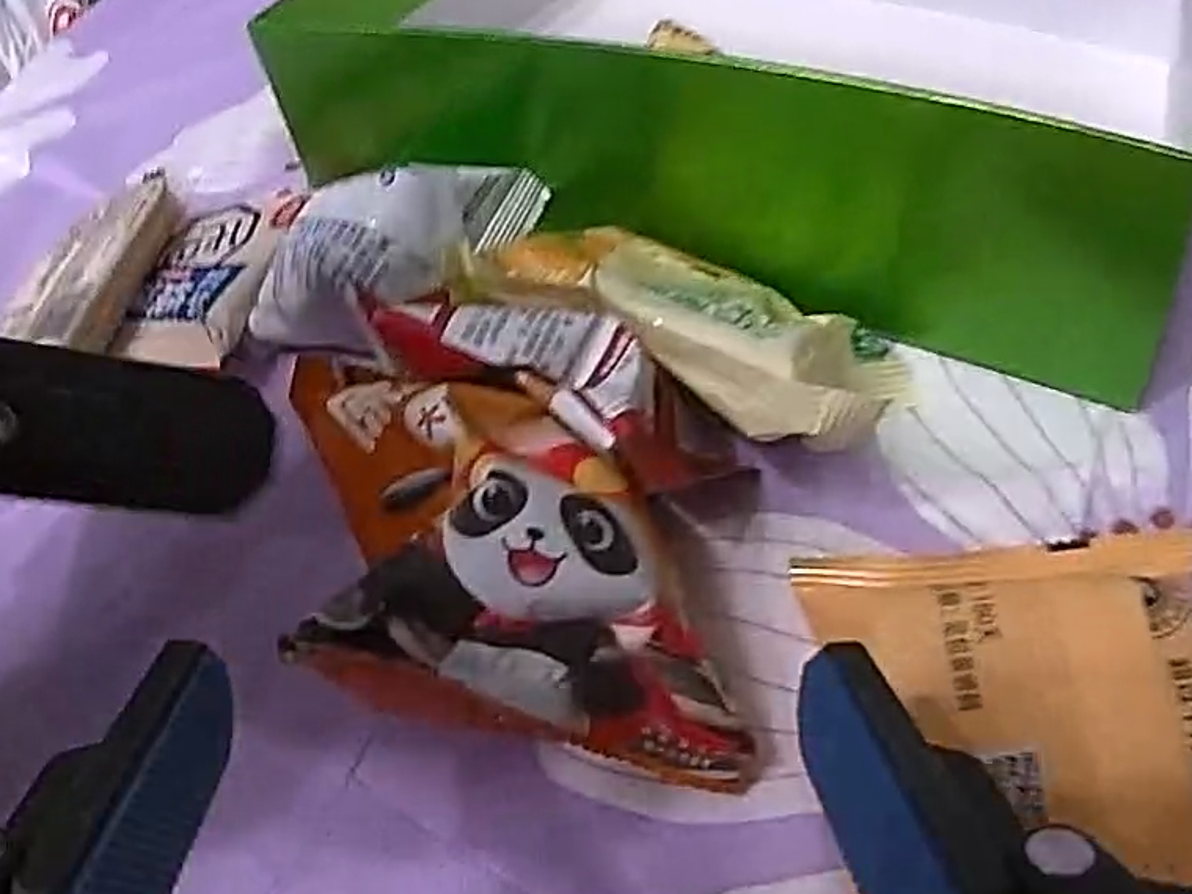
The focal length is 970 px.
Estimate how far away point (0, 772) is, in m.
0.182
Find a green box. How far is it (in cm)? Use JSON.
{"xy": [996, 206], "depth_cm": 18.2}
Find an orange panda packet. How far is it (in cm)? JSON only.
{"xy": [517, 597], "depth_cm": 14.3}
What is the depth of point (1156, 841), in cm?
10.5
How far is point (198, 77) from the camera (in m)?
0.413
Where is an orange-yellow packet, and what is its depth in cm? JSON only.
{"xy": [1057, 660], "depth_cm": 13.1}
